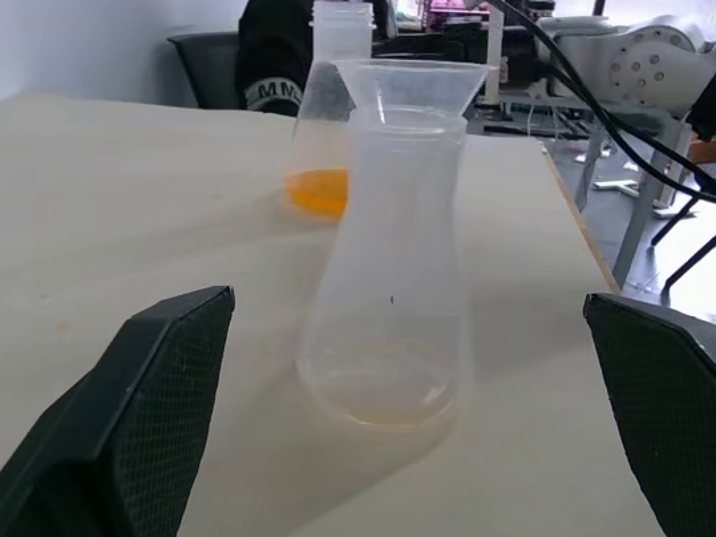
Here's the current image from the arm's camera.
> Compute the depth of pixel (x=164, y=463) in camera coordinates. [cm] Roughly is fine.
About 7 centimetres.
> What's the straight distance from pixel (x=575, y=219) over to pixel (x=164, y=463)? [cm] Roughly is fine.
About 49 centimetres, straight-line.
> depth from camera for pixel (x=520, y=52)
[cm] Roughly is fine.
The camera is 36 centimetres from pixel (x=520, y=52).
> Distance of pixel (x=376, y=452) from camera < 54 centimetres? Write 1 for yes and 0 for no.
1
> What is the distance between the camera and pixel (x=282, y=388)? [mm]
It's 247 millimetres away.
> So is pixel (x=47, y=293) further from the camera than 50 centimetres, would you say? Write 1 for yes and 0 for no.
0
